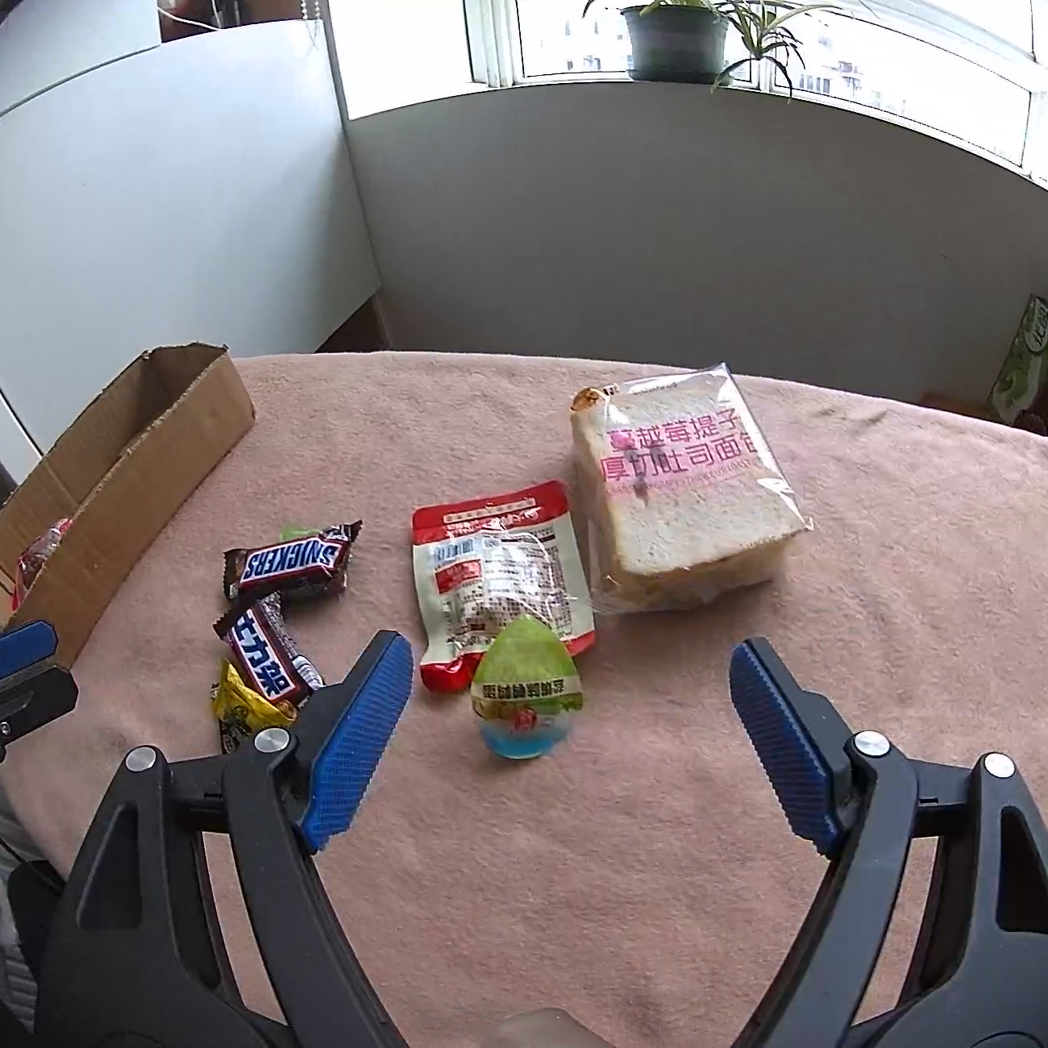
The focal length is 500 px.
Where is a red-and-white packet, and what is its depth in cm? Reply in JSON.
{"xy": [490, 562], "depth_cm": 21.4}
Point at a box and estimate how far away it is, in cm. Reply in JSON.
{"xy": [150, 438], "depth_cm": 22.9}
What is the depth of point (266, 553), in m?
0.215
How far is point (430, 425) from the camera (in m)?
0.298
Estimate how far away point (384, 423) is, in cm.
30.4
